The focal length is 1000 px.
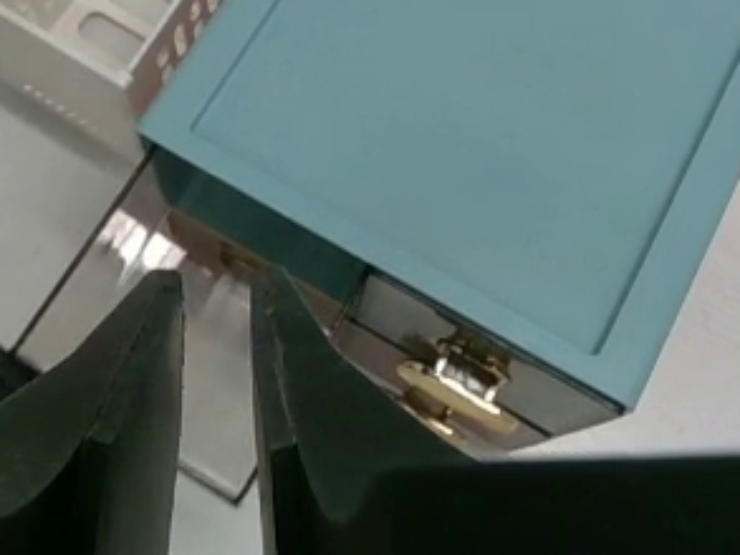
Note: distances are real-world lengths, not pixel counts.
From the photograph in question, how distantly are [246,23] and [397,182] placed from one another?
6.9 cm

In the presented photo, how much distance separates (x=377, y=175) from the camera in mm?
294

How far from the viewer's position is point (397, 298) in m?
0.297

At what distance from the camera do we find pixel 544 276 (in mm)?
290

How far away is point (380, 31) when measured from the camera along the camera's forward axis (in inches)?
12.00

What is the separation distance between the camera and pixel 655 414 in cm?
43.0

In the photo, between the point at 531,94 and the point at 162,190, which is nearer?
the point at 531,94

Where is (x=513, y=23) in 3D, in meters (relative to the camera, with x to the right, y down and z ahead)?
(0.044, -0.079, 0.309)

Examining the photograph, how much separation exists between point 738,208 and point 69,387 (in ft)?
1.332

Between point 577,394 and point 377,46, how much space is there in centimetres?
11.7

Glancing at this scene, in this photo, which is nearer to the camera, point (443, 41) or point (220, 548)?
point (443, 41)

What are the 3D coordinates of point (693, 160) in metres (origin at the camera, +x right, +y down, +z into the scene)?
(0.093, -0.035, 0.300)

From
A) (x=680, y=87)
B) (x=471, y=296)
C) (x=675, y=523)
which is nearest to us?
(x=675, y=523)

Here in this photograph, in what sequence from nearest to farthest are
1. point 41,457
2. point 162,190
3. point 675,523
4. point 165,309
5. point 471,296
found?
point 675,523 → point 41,457 → point 165,309 → point 471,296 → point 162,190

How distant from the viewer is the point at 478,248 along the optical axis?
11.44 inches

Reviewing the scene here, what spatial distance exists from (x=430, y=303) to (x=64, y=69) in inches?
7.20

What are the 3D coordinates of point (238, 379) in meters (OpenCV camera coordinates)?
(-0.055, 0.042, 0.421)

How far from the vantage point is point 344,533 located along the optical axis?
0.141 ft

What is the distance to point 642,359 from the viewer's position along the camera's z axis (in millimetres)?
284

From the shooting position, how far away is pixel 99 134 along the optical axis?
1.400ft

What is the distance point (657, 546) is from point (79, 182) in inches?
16.86

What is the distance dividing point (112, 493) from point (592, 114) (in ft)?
0.813

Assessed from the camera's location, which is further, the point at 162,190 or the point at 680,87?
the point at 162,190
